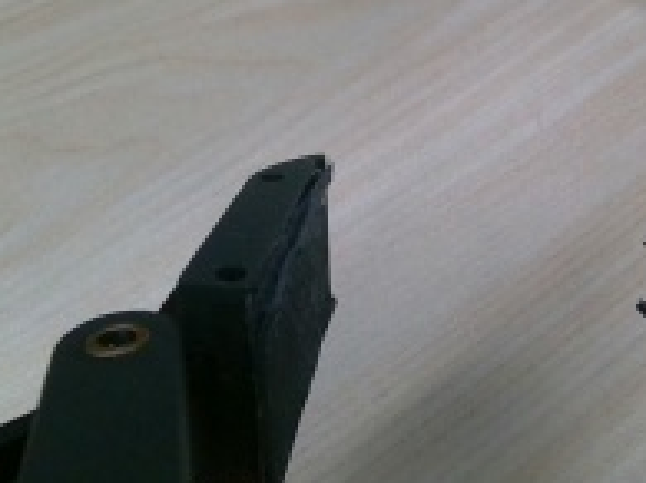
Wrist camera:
Input: Does the point at (591, 306) appear closer to the camera than the point at (167, 24) in this picture? True or false?
Output: True.
Input: How far is the point at (614, 167) from me, looking through this camera (cm)? Number only.
Output: 14.7
Input: Straight-line distance, the point at (614, 167) to the point at (84, 100) (cm)? Number only.
Output: 11.8
Input: the depth at the point at (210, 150) (cm)? Number only.
Output: 15.8
